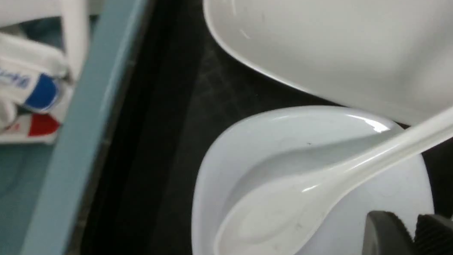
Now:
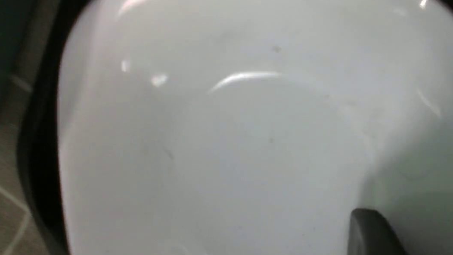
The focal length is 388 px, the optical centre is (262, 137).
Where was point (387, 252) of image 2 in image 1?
on the gripper
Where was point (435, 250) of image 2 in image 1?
on the gripper
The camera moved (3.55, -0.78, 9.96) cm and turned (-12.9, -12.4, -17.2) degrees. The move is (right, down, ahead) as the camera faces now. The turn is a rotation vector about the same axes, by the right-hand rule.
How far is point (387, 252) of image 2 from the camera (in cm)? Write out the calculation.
Same point in image 1: it moves with the camera, so can't triangulate
Depth by eye: about 9.2 cm
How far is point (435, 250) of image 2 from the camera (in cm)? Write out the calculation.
Same point in image 1: it moves with the camera, so can't triangulate
Depth by eye: about 11.0 cm
